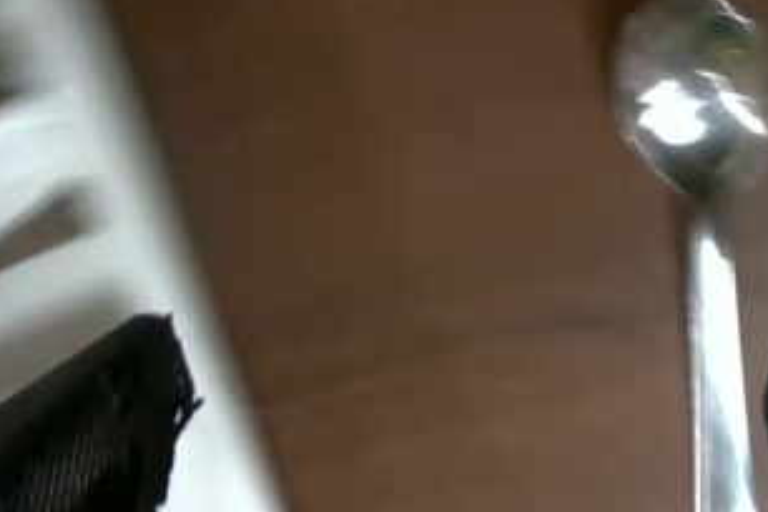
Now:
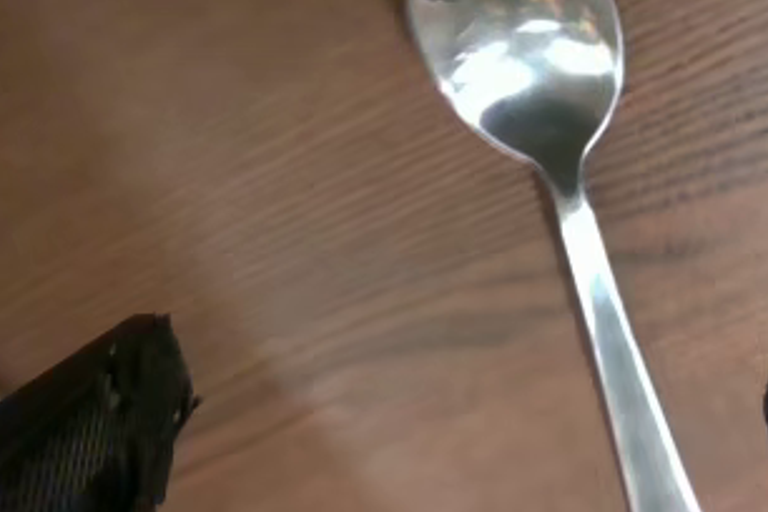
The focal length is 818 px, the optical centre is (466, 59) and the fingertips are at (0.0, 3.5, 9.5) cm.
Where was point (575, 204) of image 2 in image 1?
[711, 228]
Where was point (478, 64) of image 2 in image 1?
[658, 103]
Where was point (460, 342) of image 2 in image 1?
[588, 329]
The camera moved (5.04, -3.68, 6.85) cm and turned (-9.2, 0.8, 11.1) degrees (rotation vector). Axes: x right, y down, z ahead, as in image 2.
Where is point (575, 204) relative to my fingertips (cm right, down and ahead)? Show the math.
In image 1: (711, 228)
Lens distortion: small
With the camera's turn undone = (711, 228) rotated by (9.2, -0.8, -11.1) degrees = (710, 47)
Shift in y = 47 - 204 = -157 px
Pixels from centre = 47 - 59 = -12 px
Depth = (focal length * move down - pixels from centre * move ahead) / shift = (818 * (-3.68) - (-12) * 6.85) / (-157) = (-3010.24 - (-82.2)) / (-157) = -2928.04 / (-157) = 18.6 cm
Right of the camera = (x - centre x) * depth / focal length = (575 - 466) * 18.6 / 818 = 2.5 cm
Down from the camera = (y - centre y) * depth / focal length = (204 - 59) * 18.6 / 818 = 3.3 cm
From the fingertips = (right, down, depth) - fingertips = (2.5, 3.3, 18.6) - (0.0, 3.5, 9.5) = (2.5, -0.2, 9.1) cm
If I closed now, would that point be between the fingertips? no
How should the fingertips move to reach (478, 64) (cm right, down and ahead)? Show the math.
In image 1: (658, 103)
Lens distortion: small
With the camera's turn undone = (658, 103) rotated by (9.2, -0.8, -11.1) degrees = (640, -65)
Shift in x = 640 - 478 = 162 px
Pixels from centre = 640 - 466 = 174 px
Depth = (focal length * move right - pixels from centre * move ahead) / shift = (818 * 5.04 - 174 * 6.85) / 162 = (4122.72 - 1191.9) / 162 = 2930.82 / 162 = 18.1 cm
Right of the camera = (x - centre x) * depth / focal length = (478 - 466) * 18.1 / 818 = 0.3 cm
Down from the camera = (y - centre y) * depth / focal length = (64 - 59) * 18.1 / 818 = 0.1 cm
From the fingertips = (right, down, depth) - fingertips = (0.3, 0.1, 18.1) - (0.0, 3.5, 9.5) = (0.3, -3.4, 8.6) cm
If I closed now, would that point be between the fingertips? no
